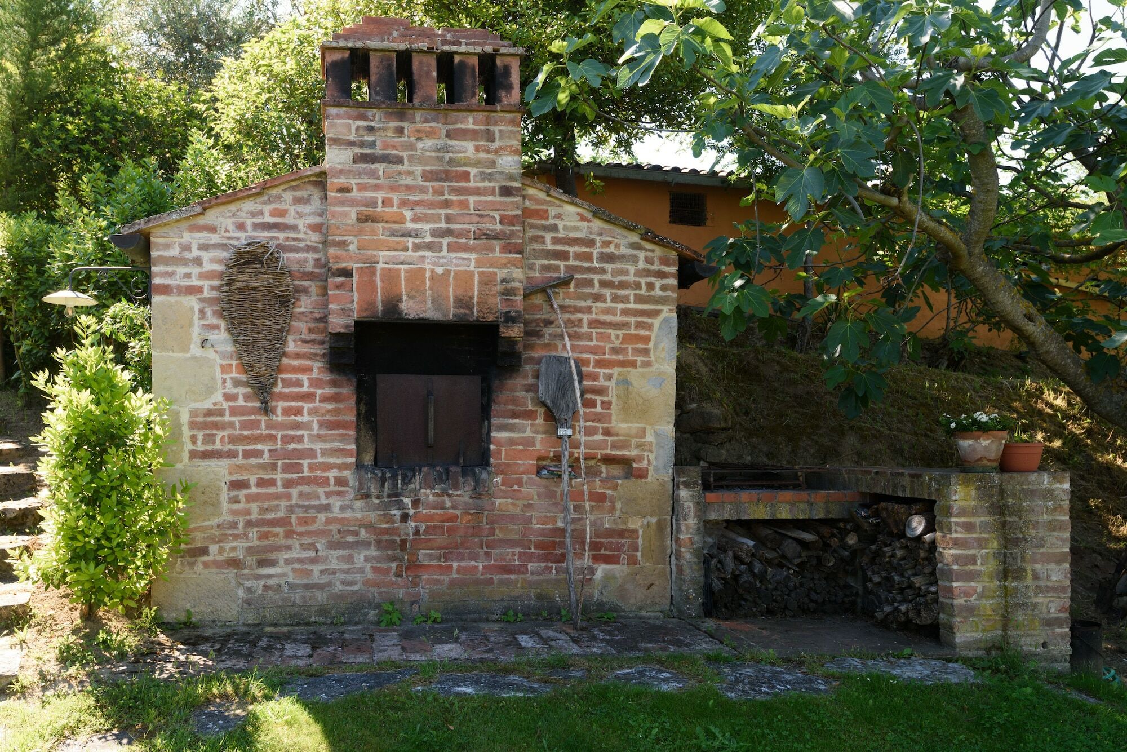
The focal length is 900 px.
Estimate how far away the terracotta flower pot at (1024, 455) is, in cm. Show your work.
Endpoints: (1001, 457), (1041, 457)
Actual span ≈ 27.0 cm
Apparent span = 1041 - 1001 = 40 px
Depth = focal length × actual span / apparent span = 900 × 27.0 / 40 = 607.5 cm
